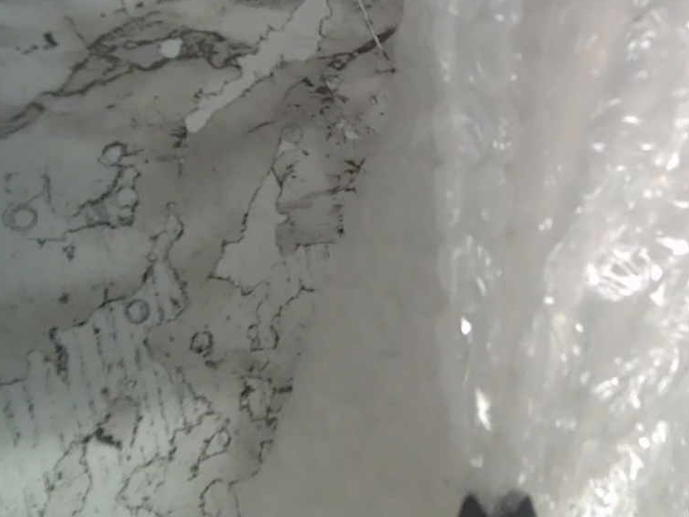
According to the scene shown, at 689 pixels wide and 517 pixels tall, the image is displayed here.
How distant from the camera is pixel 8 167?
0.151 meters

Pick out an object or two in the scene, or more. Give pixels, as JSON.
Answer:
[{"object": "bubble wrap", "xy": [631, 40]}]

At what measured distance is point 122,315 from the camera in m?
0.156

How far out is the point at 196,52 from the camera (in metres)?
0.151

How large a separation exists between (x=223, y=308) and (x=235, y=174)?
0.030 m

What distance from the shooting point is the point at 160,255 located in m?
0.156

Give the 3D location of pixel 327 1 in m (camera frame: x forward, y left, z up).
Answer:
(0.152, 0.004, 0.060)

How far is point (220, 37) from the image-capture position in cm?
15.1

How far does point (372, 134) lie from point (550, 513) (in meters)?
0.108

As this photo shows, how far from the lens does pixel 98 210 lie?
0.503 feet

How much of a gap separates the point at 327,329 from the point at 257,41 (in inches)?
2.67

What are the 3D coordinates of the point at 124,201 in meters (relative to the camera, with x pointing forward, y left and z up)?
(0.154, 0.048, 0.013)

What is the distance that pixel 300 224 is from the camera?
15.8 centimetres

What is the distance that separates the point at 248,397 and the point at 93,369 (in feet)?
0.111

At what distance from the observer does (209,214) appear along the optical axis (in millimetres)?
156
